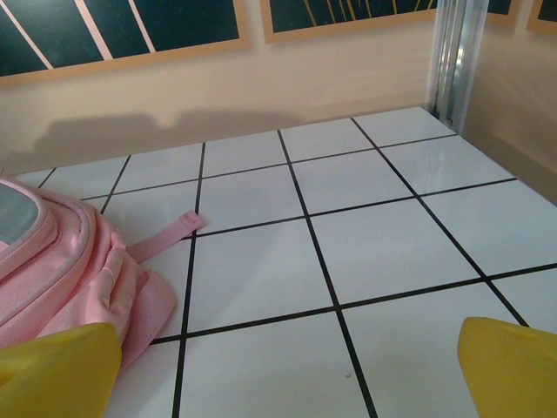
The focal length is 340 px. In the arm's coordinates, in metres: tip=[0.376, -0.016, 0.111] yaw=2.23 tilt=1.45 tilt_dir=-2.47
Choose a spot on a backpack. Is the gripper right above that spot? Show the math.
Backpack: pixel (61, 262)
Spot straight below the gripper: below the picture
Gap right in the picture ≈ -0.134 m
Gap up in the picture ≈ 0.090 m
Picture right, in the arm's axes = (cos(yaw), sin(yaw)) = (cos(2.23), sin(2.23)) = (-0.612, 0.790)
Picture up, in the arm's axes = (-sin(yaw), cos(yaw)) = (-0.790, -0.612)
Move = gap right · picture right + gap up · picture up = -0.134 · (-0.612, 0.790) + 0.090 · (-0.790, -0.612) = (0.011, -0.161) m
New position = tip + move = (0.376, -0.016) + (0.011, -0.161) = (0.387, -0.177) m
Length of the move = √(0.011² + (-0.161)²) = 0.161 m
Lined up (within 0.02 m)? 0.161 ≥ 0.02, so no
